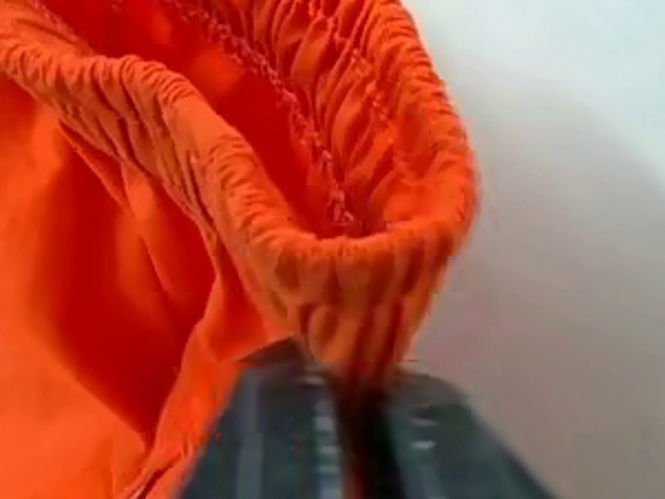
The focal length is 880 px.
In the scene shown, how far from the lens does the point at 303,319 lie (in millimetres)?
80

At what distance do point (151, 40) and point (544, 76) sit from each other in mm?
82

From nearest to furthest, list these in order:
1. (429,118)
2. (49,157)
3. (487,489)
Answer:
(487,489) → (429,118) → (49,157)

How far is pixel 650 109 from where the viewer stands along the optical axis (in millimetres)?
163

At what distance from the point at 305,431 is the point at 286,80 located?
0.205 feet

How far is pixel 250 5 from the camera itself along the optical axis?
0.127 meters

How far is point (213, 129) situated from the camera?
0.306ft

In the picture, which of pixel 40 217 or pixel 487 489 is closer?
pixel 487 489

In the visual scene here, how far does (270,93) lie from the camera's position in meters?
0.123

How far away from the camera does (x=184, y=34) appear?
0.459ft

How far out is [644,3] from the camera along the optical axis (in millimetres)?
179

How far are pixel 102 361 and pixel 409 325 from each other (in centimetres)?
9.8

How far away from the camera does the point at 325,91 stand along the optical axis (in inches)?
4.40

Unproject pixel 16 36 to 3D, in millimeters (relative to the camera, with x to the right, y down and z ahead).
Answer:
(-43, -29, 119)

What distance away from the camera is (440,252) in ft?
0.267

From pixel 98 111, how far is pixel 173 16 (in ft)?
0.123

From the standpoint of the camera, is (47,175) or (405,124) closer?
(405,124)

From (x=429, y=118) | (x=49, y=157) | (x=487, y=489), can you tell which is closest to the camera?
(x=487, y=489)

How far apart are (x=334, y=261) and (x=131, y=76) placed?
0.133 ft

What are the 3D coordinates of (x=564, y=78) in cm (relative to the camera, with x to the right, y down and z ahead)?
(4.6, -3.4, 18.0)

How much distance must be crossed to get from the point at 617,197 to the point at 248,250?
0.093 meters

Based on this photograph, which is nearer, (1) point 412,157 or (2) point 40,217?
(1) point 412,157

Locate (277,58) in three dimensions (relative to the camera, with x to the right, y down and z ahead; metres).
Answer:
(-0.008, -0.026, 0.122)
